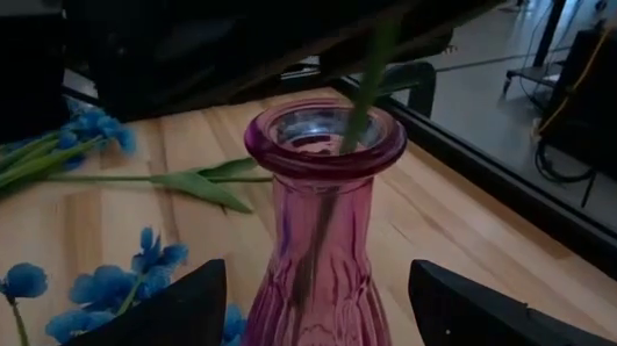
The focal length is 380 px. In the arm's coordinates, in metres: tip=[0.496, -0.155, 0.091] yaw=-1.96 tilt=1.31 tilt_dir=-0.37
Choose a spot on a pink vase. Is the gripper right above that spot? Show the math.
Pink vase: pixel (317, 289)
Spot straight below the gripper: (323, 274)
Error right in the picture ≈ -0.003 m
Error up in the picture ≈ -0.013 m
Picture right, in the arm's axes = (cos(yaw), sin(yaw)) = (cos(-1.96), sin(-1.96)) = (-0.379, -0.925)
Picture up, in the arm's axes = (-sin(yaw), cos(yaw)) = (0.925, -0.379)
Move = error right * picture right + error up * picture up = -0.003 * (-0.379, -0.925) + (-0.013) * (0.925, -0.379) = (-0.011, 0.008) m
Target = tip + move = (0.496, -0.155) + (-0.011, 0.008) = (0.485, -0.147) m
Length of the move = sqrt((-0.011)^2 + 0.008^2) = 0.014 m
Lined up (within 0.02 m)? 0.014 < 0.02, so yes
